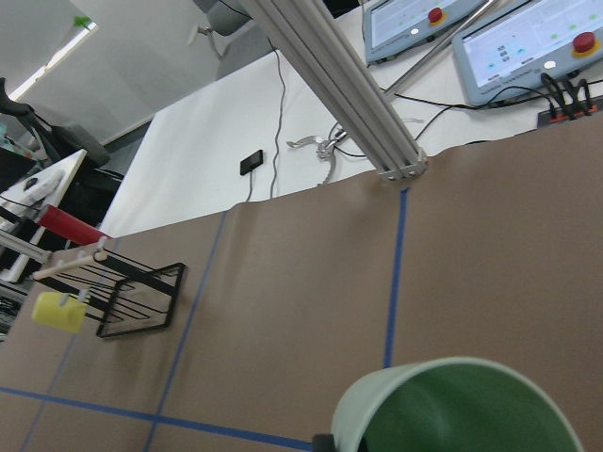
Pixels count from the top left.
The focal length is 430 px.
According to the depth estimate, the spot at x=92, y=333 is 96.4 centimetres from the camera.
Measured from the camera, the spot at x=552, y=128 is 54.1 centimetres away.
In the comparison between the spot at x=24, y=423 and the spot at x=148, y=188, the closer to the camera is the spot at x=24, y=423.
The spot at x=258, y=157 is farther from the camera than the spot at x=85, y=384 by 22.5 centimetres.
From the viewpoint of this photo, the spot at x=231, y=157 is 120.9 centimetres away.
